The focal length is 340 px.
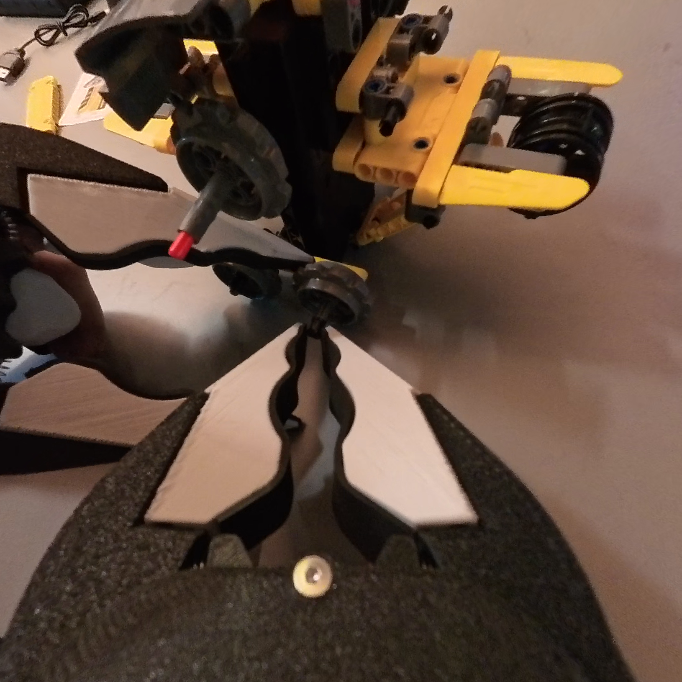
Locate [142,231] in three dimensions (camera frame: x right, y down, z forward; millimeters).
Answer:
(-71, -38, 116)

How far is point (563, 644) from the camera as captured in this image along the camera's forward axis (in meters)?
0.048

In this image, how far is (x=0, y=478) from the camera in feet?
0.518

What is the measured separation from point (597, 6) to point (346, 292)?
0.293 metres

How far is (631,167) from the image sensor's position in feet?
0.645

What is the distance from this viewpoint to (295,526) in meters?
0.136

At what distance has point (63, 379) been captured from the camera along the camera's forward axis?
0.338 feet

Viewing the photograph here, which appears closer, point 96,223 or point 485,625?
point 485,625

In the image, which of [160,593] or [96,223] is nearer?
[160,593]

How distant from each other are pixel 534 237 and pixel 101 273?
0.257m

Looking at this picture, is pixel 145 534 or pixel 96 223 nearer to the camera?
pixel 145 534

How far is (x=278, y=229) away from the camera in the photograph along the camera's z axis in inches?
8.18

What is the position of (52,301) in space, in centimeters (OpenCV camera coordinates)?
(-11.2, -1.5, 12.3)

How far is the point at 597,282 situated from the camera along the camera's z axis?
0.557 ft

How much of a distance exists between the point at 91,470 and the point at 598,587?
8.58 inches

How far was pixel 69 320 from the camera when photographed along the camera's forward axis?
0.130m

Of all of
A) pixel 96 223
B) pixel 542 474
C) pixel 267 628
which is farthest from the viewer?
pixel 542 474

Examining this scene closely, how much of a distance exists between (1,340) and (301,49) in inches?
4.88

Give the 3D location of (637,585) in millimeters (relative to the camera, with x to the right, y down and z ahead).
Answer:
(100, 84, 118)

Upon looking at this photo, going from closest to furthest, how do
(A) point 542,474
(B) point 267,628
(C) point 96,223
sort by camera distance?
(B) point 267,628 → (C) point 96,223 → (A) point 542,474

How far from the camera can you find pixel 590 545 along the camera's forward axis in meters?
0.124

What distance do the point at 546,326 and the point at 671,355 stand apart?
1.85 inches

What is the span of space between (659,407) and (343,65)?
17.2 centimetres
